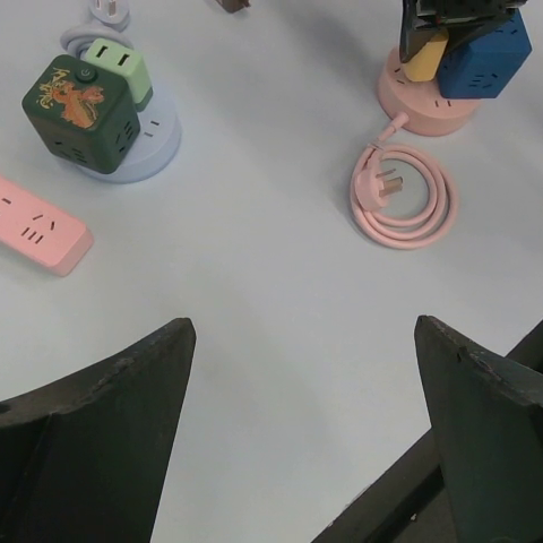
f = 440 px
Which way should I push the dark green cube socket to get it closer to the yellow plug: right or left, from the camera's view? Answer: right
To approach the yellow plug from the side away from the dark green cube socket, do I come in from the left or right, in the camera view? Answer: right
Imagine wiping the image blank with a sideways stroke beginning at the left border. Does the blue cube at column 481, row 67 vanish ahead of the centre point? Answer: no
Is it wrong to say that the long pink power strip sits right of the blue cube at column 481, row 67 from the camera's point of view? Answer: yes
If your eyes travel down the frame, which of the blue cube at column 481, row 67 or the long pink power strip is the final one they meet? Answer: the long pink power strip
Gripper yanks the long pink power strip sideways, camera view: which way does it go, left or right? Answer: right
